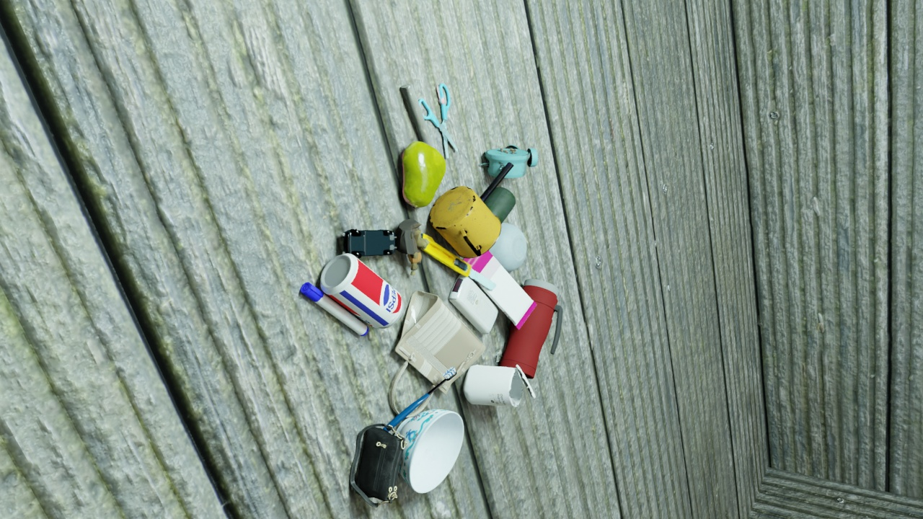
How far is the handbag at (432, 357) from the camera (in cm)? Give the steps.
Edge pixels: (470, 328), (390, 409)
True size across the line of sight: about 20.1 cm
Size in pixels = sqrt((470 - 390)^2 + (409 - 328)^2) = 114 px
Focal length: about 660 px
Distance from the camera = focal length * true size / size in pixels = 660 * 20.1 / 114 = 116.4 cm
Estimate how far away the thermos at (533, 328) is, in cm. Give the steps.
Edge pixels: (550, 283), (523, 372)
True size across the line of sight: about 19.6 cm
Size in pixels = sqrt((550 - 523)^2 + (372 - 283)^2) = 93 px
Distance from the camera = focal length * true size / size in pixels = 660 * 19.6 / 93 = 139.1 cm
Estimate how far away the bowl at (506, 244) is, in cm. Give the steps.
Edge pixels: (520, 228), (502, 265)
True size across the line of sight: about 8.5 cm
Size in pixels = sqrt((520 - 502)^2 + (265 - 228)^2) = 41 px
Distance from the camera = focal length * true size / size in pixels = 660 * 8.5 / 41 = 136.8 cm
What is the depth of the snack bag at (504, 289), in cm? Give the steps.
Edge pixels: (468, 258), (525, 322)
True size across the line of sight: about 17.0 cm
Size in pixels = sqrt((525 - 468)^2 + (322 - 258)^2) = 86 px
Distance from the camera = focal length * true size / size in pixels = 660 * 17.0 / 86 = 130.5 cm
